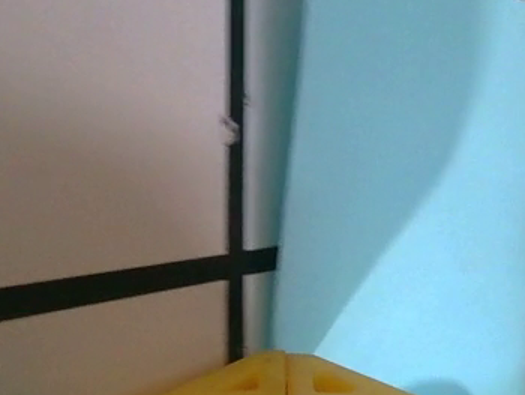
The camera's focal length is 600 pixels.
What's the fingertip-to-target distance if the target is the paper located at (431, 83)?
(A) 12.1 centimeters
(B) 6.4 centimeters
(B)
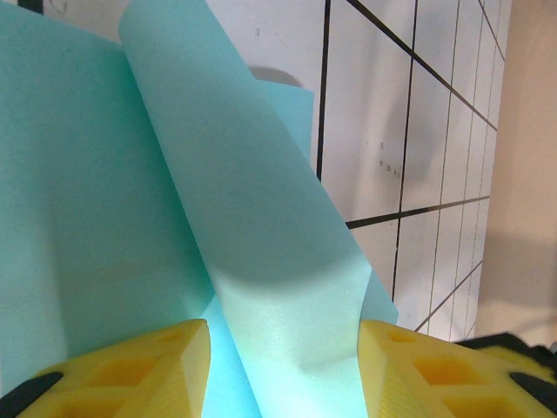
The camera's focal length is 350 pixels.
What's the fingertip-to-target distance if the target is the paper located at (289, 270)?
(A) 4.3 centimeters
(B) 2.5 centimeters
(B)
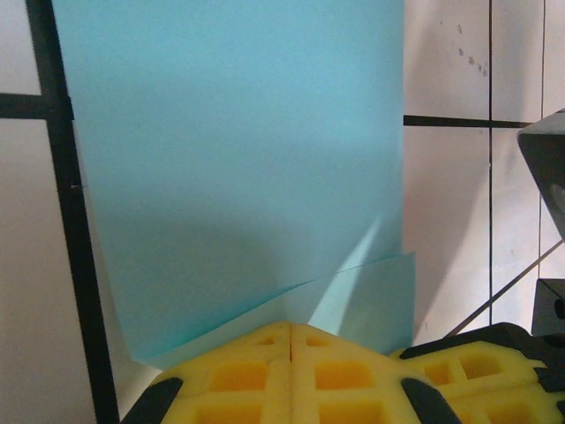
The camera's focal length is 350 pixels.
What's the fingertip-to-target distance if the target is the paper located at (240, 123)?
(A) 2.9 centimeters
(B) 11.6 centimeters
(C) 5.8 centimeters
(C)
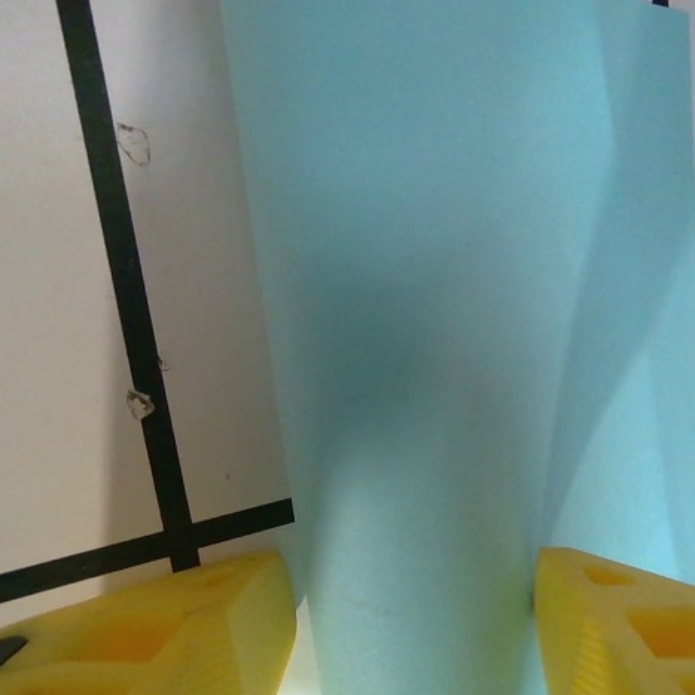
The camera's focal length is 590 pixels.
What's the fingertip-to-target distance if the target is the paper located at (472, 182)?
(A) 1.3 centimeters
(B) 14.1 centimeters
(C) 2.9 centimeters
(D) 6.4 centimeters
(D)
